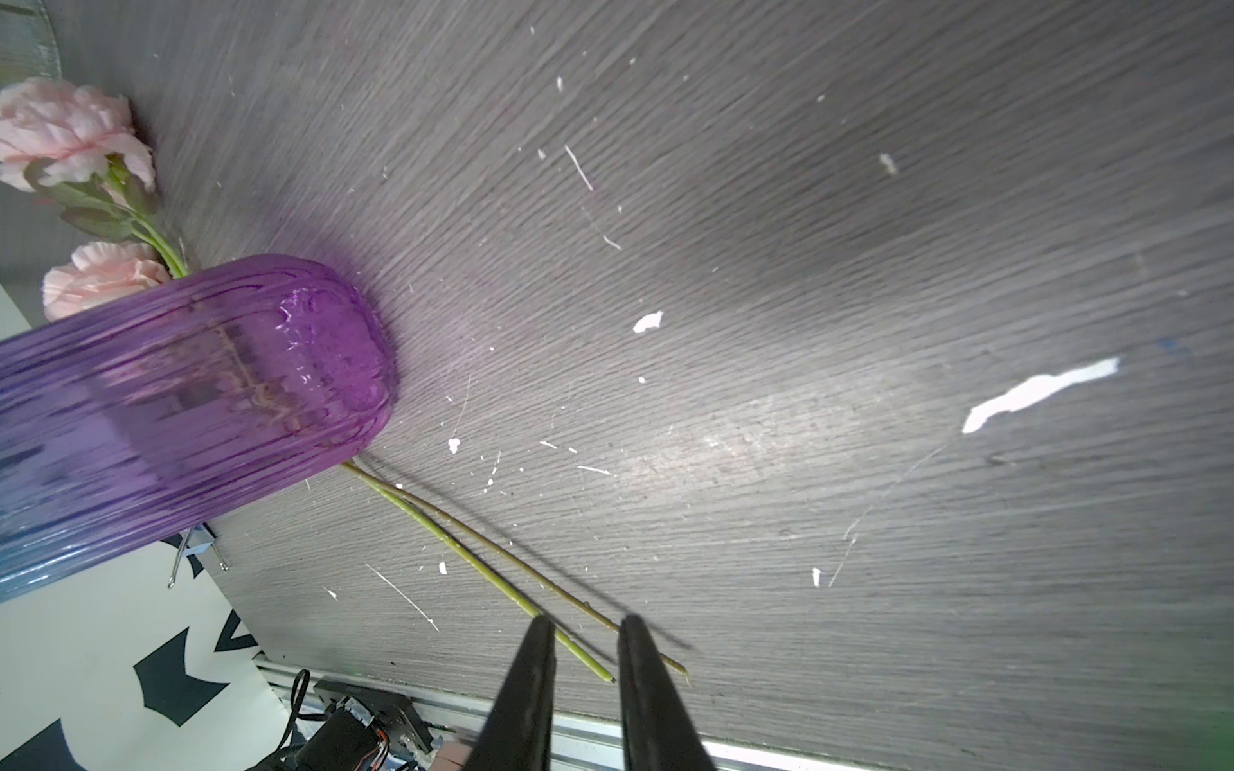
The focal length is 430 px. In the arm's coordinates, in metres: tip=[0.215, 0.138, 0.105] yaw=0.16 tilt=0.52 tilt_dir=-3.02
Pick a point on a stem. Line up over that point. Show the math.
Stem: at (499, 582)
Where the gripper would land: (707, 430)
Error right in the picture ≈ -0.114 m
Error up in the picture ≈ -0.131 m
Picture right, in the arm's axes = (cos(yaw), sin(yaw)) = (cos(0.16), sin(0.16)) = (0.987, 0.159)
Picture up, in the arm's axes = (-sin(yaw), cos(yaw)) = (-0.159, 0.987)
Move = error right × picture right + error up × picture up = -0.114 × (0.987, 0.159) + (-0.131) × (-0.159, 0.987) = (-0.092, -0.147) m
Target = tip + move = (0.215, 0.138) + (-0.092, -0.147) = (0.123, -0.009) m
Distance to move = √((-0.092)² + (-0.147)²) = 0.173 m
Lined up already (within 0.02 m)? 0.173 ≥ 0.02, so no
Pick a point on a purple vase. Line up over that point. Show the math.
Purple vase: at (207, 389)
Where the gripper would land: (707, 430)
Error right in the picture ≈ -0.189 m
Error up in the picture ≈ 0.009 m
Picture right, in the arm's axes = (cos(yaw), sin(yaw)) = (cos(0.16), sin(0.16)) = (0.987, 0.159)
Picture up, in the arm's axes = (-sin(yaw), cos(yaw)) = (-0.159, 0.987)
Move = error right × picture right + error up × picture up = -0.189 × (0.987, 0.159) + 0.009 × (-0.159, 0.987) = (-0.188, -0.021) m
Target = tip + move = (0.215, 0.138) + (-0.188, -0.021) = (0.027, 0.117) m
Distance to move = √((-0.188)² + (-0.021)²) = 0.189 m
Lined up already (within 0.02 m)? 0.189 ≥ 0.02, so no
